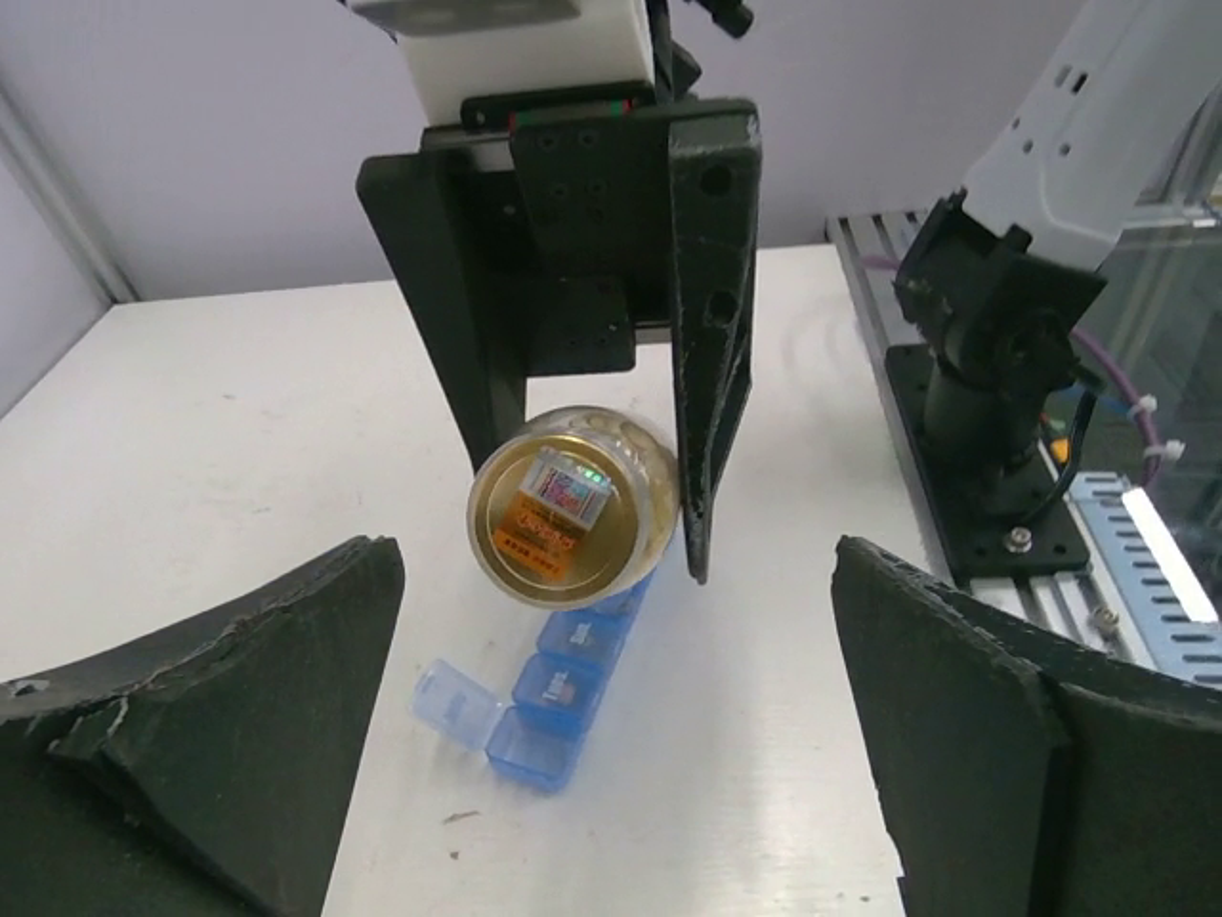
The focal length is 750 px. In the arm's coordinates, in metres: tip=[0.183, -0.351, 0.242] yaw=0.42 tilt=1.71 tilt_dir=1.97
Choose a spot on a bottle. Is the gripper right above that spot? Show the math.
Bottle: pixel (575, 501)
Spot straight below the gripper: (620, 591)
Error right in the image ~ -0.007 m
Error up in the image ~ 0.013 m
Image right, in the arm's axes = (cos(yaw), sin(yaw)) = (cos(0.42), sin(0.42)) = (0.913, 0.408)
Image up, in the arm's axes = (-sin(yaw), cos(yaw)) = (-0.408, 0.913)
Move = error right * image right + error up * image up = -0.007 * (0.913, 0.408) + 0.013 * (-0.408, 0.913) = (-0.012, 0.009) m
Target = tip + move = (0.183, -0.351) + (-0.012, 0.009) = (0.171, -0.342) m
Length of the move = sqrt((-0.012)**2 + 0.009**2) = 0.015 m
Lined up (within 0.02 m)? 0.015 < 0.02, so yes
